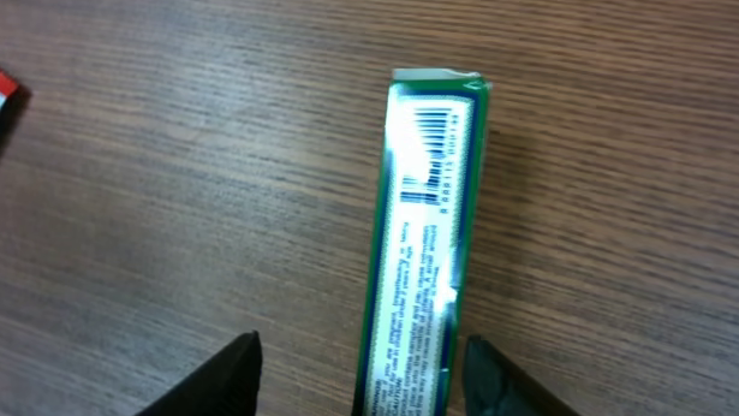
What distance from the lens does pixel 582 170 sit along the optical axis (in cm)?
12.0

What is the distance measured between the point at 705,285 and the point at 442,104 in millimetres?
94

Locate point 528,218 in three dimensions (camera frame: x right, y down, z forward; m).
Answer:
(0.049, 0.003, 0.122)

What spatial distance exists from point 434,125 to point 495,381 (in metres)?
0.055

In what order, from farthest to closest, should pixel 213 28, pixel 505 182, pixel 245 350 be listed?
pixel 213 28
pixel 505 182
pixel 245 350

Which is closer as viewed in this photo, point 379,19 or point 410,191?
point 410,191

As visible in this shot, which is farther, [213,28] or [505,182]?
[213,28]

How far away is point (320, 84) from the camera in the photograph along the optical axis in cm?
13.8

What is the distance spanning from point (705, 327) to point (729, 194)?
1.52 inches

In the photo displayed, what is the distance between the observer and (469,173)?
8.9 cm

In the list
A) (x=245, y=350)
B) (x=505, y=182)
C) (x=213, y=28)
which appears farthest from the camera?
(x=213, y=28)

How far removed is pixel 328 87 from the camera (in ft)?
0.449

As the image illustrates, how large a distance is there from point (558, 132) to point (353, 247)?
0.244ft

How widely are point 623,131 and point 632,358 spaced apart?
67 mm

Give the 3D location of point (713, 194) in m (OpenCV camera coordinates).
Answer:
(0.099, -0.004, 0.113)

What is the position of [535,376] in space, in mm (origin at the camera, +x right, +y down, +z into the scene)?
(51, 52, 120)

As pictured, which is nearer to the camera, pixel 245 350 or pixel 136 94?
pixel 245 350

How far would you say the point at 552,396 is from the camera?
65mm

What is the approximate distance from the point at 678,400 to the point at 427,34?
5.28 inches

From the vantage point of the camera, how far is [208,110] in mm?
146

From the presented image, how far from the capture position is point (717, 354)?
11.1 centimetres

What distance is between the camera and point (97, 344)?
0.152 m

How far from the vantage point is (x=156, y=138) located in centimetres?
15.0
